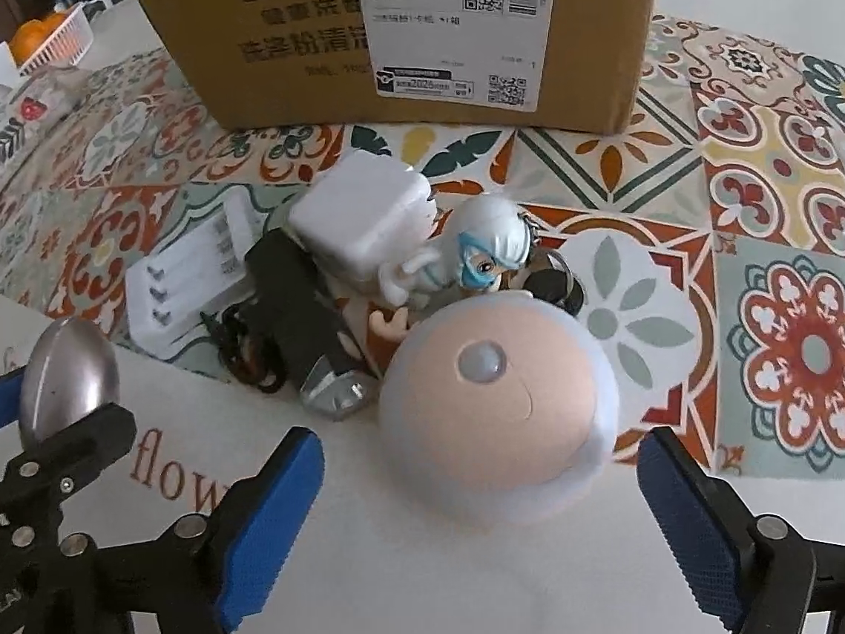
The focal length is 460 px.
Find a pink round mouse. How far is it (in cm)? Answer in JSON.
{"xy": [498, 396], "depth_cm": 11.8}
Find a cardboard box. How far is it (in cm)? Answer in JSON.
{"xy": [247, 67], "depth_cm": 18.5}
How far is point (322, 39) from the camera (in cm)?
16.7
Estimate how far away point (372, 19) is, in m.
0.16
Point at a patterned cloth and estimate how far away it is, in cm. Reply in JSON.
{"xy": [824, 282], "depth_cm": 15.8}
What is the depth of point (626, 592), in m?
0.12
